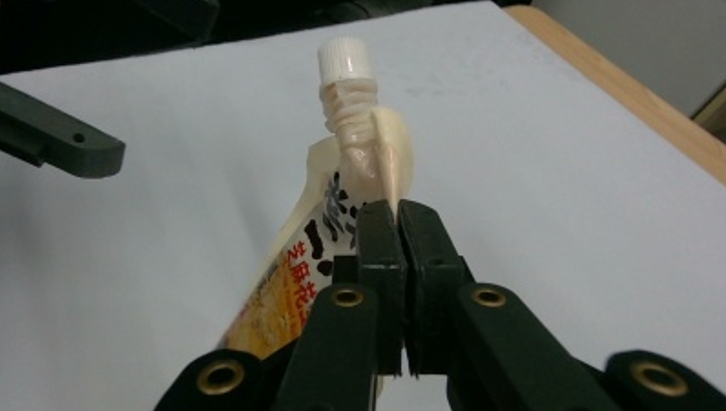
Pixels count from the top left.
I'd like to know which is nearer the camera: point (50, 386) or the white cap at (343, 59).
white cap at (343, 59)
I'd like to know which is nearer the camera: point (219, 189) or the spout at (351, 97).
spout at (351, 97)
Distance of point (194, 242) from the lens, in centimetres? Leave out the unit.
24.1
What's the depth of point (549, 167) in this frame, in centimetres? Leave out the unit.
31.3
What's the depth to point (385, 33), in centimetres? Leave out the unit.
40.6
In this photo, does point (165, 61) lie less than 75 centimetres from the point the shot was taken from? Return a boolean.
True
